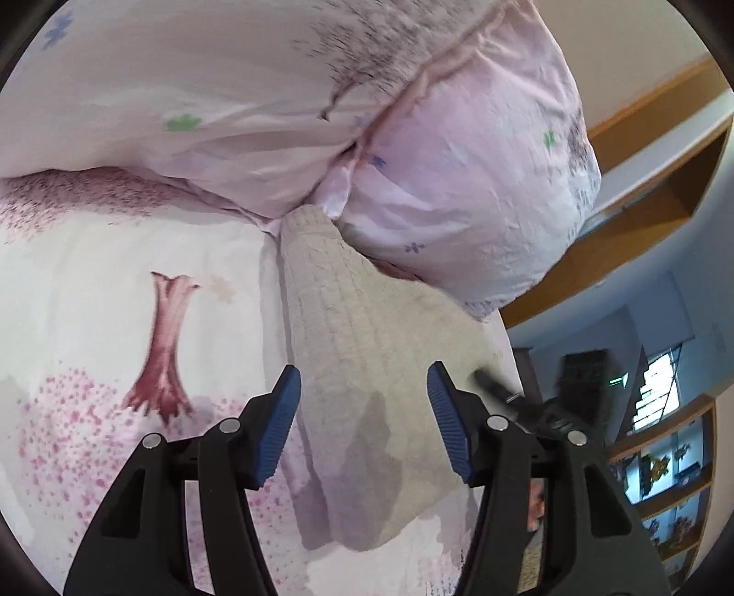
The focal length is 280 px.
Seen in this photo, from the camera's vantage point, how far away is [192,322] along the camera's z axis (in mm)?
159

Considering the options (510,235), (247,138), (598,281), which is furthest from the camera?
(598,281)

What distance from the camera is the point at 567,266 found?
1456mm

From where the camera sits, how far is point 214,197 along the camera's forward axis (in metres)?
0.199

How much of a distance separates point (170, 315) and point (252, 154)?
4.82 inches

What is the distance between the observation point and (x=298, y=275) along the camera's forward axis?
0.200 meters

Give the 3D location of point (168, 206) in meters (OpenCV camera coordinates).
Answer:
(-0.153, -0.075, 0.173)

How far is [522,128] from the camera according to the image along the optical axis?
201 mm

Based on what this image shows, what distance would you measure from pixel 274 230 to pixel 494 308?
426 mm

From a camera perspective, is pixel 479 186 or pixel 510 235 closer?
pixel 479 186

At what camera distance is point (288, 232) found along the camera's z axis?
0.741ft

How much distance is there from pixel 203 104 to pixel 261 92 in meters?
0.035

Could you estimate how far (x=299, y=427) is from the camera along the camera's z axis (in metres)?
0.182

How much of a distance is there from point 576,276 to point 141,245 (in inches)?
76.97

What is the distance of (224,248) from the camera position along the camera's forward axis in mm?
196

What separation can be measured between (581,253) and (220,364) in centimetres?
193.9

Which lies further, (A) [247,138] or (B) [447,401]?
(A) [247,138]

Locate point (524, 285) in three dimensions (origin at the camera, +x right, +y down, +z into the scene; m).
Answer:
(0.265, -0.029, 0.416)

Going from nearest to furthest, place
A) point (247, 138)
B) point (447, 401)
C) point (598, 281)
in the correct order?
point (447, 401) → point (247, 138) → point (598, 281)

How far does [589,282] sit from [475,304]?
150.3 cm

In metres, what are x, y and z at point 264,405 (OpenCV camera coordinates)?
(-0.034, 0.035, 0.087)

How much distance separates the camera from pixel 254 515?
126mm

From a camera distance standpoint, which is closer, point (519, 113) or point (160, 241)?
point (160, 241)
